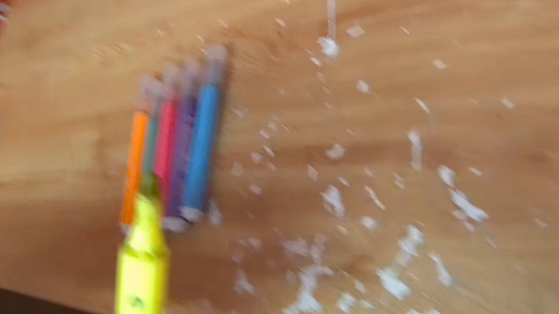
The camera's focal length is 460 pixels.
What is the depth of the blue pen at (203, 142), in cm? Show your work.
Actual span ≈ 14.1 cm
Edge pixels: (191, 222), (218, 45)
Apparent span = √((218 − 191)² + (222 − 45)²) = 179 px
Depth = focal length × actual span ÷ apparent span = 460 × 14.1 ÷ 179 = 36.2 cm
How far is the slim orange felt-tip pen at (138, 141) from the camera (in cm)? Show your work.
Actual span ≈ 12.3 cm
Edge pixels: (122, 224), (151, 78)
Apparent span = √((151 − 122)² + (224 − 78)²) = 149 px
Depth = focal length × actual span ÷ apparent span = 460 × 12.3 ÷ 149 = 38.0 cm
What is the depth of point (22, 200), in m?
0.476
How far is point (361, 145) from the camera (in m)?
0.290
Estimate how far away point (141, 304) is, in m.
0.156
